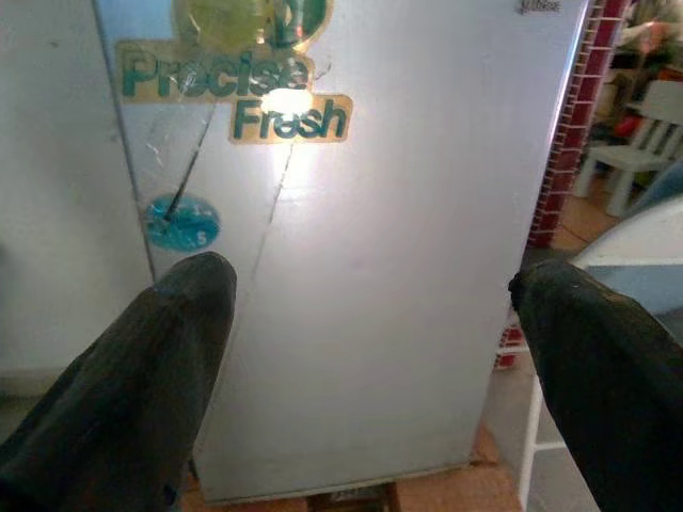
Query: What is the distance between the camera and the door at 374,277?
Result: 20.5 inches
Query: What is the distance between the camera and the spot at pixel 602,308?
Result: 3.0 inches
Query: What is the distance between the camera and the spot at pixel 606,486?
Result: 2.8 inches
